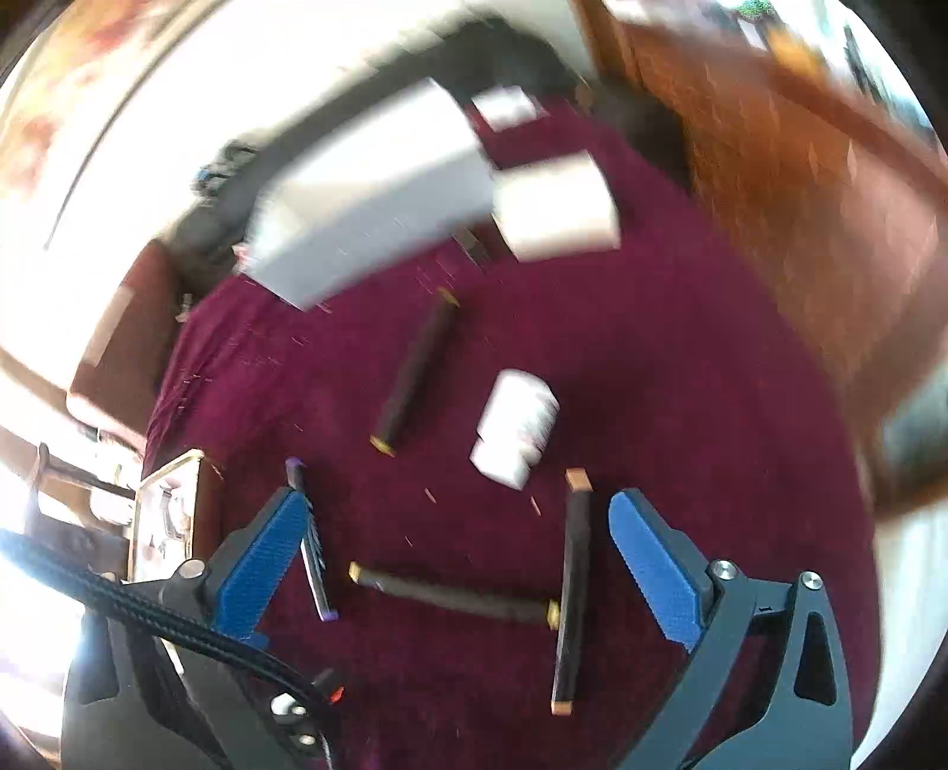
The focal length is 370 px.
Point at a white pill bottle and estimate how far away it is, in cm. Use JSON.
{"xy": [521, 410], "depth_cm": 24.4}
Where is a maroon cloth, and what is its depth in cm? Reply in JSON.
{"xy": [689, 394], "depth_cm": 22.9}
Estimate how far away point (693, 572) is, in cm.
6.5
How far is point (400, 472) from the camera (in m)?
0.29
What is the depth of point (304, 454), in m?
0.34
